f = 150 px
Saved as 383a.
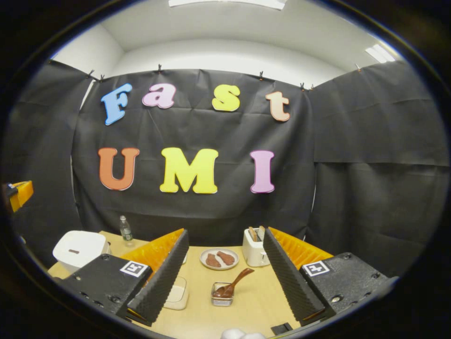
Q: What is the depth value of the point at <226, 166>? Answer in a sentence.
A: By my estimate, the point at <226, 166> is 38.7 inches from the camera.
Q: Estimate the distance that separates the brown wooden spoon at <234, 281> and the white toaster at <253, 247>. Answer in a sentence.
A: A straight line from the brown wooden spoon at <234, 281> to the white toaster at <253, 247> would be 9.4 inches long.
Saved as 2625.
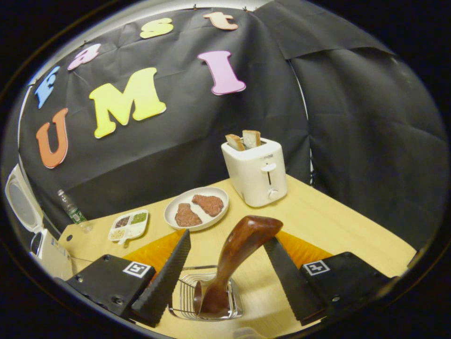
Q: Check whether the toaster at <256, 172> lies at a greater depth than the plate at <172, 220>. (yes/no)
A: no
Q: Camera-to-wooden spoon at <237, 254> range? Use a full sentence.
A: The distance from the camera to the wooden spoon at <237, 254> comes out to 4.0 inches.
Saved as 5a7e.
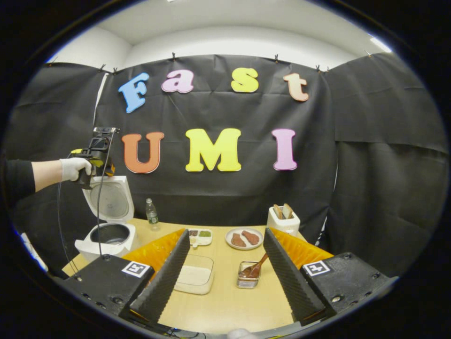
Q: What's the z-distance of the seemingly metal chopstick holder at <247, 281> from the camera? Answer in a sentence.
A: The seemingly metal chopstick holder at <247, 281> is at a depth of 14.6 inches.
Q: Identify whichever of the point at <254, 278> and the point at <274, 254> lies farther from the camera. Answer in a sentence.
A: Depth comparison of the point at <254, 278> and the point at <274, 254>: the farther is the point at <254, 278>.
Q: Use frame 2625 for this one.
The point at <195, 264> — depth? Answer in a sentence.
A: From the lens, the point at <195, 264> is about 9.5 inches away.
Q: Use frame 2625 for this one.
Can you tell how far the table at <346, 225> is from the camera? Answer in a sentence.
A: The distance from the camera to the table at <346, 225> is 8.4 inches.
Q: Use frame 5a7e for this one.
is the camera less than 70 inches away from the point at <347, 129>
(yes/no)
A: yes
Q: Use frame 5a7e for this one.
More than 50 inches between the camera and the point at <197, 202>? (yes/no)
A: no
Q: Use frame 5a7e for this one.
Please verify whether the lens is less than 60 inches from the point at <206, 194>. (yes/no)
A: yes
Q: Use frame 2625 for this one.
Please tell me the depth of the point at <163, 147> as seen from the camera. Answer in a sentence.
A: The point at <163, 147> lies at roughly 23.4 inches from the camera.
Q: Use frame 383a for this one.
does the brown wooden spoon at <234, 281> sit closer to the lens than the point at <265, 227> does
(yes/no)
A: yes
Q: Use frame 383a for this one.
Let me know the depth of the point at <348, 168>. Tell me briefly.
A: The scene depth at the point at <348, 168> is 30.2 inches.
